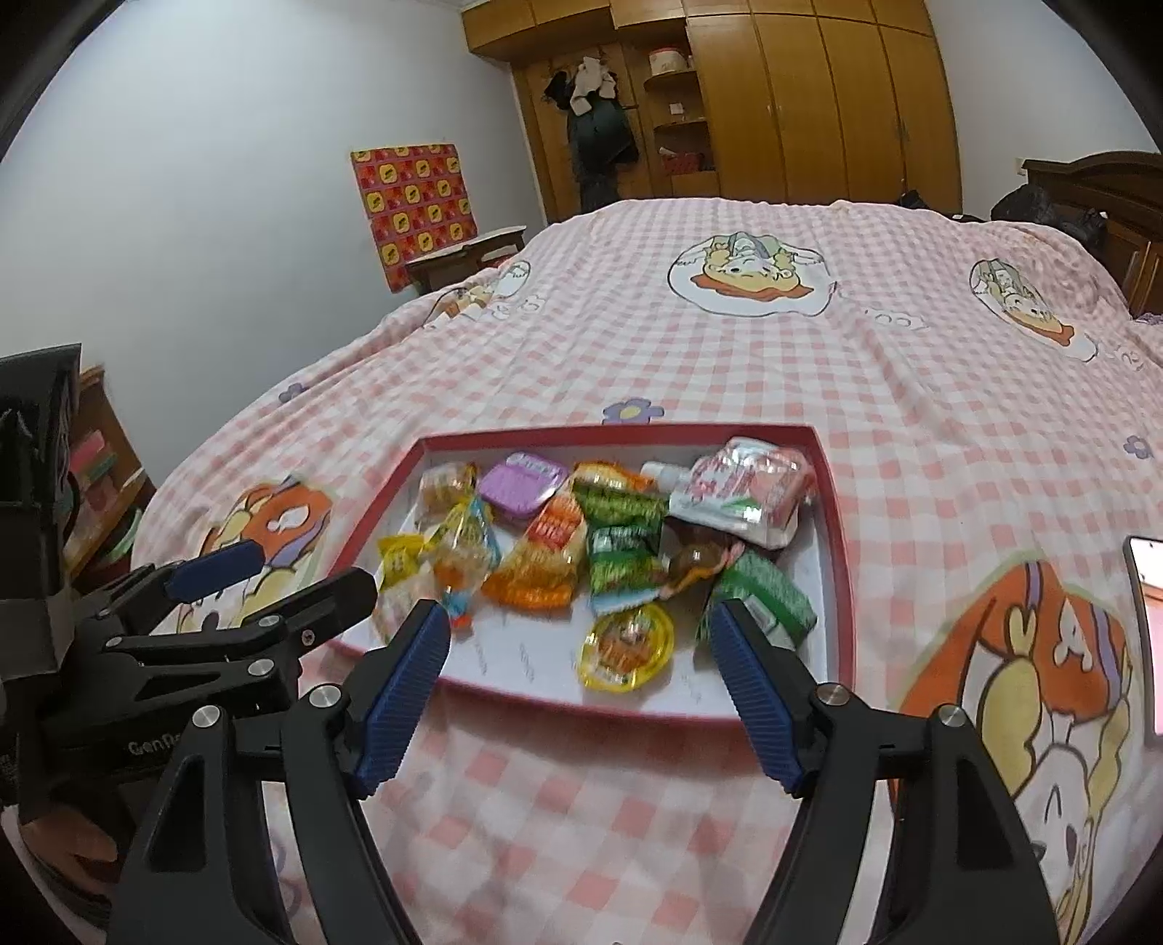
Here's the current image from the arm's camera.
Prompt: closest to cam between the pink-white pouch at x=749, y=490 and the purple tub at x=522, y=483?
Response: The pink-white pouch

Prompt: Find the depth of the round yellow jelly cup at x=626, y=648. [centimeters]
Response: 18.6 centimeters

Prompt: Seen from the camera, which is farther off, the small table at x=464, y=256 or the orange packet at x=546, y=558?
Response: The small table

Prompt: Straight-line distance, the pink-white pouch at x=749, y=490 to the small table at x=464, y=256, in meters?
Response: 2.149 meters

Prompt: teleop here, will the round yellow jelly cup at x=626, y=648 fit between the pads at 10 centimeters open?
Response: Yep

